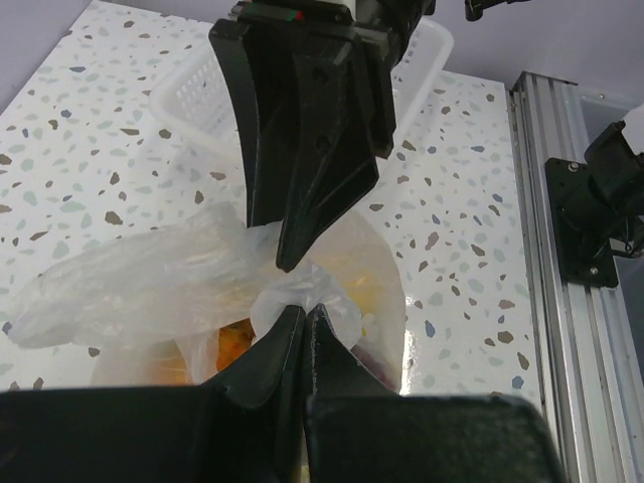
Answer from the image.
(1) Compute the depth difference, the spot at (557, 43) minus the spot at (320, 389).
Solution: 55.5 centimeters
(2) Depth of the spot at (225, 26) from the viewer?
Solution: 16.9 centimeters
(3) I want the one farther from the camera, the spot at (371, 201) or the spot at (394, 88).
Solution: the spot at (394, 88)
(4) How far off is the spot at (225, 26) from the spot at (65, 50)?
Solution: 57.2 centimeters
